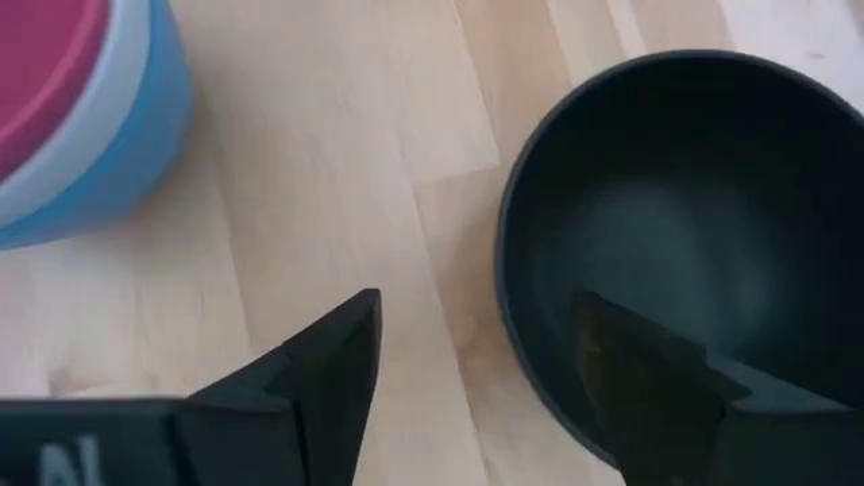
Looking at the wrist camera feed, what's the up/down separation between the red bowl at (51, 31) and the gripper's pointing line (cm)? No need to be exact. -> up 7 centimetres
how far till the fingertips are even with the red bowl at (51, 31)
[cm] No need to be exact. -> 4 centimetres
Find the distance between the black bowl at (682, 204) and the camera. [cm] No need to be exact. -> 21 centimetres
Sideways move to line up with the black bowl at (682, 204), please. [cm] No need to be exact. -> right 11 centimetres
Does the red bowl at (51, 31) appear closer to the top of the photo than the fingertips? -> yes
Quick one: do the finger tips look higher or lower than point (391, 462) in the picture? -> higher
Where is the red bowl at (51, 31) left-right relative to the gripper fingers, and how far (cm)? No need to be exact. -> left 12 centimetres
